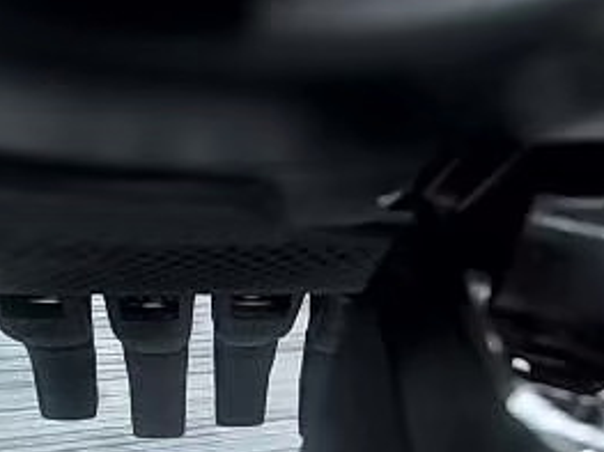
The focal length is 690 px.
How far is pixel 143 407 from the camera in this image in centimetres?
17.8

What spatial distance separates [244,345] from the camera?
0.13 m

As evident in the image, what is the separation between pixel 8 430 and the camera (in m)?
0.53

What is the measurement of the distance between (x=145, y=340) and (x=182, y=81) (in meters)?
0.08

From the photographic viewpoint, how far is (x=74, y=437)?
54.4 cm

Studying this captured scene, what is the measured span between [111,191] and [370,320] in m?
0.03

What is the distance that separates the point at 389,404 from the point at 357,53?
29 millimetres

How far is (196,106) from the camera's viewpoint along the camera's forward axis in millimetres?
57

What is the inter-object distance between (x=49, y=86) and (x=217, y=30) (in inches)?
0.53

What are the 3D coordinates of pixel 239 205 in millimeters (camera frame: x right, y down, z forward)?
(-6, -2, 69)

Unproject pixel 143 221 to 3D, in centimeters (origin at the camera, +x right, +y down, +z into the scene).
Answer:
(-1.6, 0.0, 7.0)

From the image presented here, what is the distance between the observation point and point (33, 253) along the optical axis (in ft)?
0.26

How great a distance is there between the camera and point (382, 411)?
6.3 cm

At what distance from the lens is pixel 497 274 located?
0.07 meters

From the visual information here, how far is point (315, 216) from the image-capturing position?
72 mm

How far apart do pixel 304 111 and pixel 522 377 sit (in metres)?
0.03

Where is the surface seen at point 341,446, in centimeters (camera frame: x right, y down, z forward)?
(0.4, 2.1, 6.6)

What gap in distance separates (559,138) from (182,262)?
0.04 metres
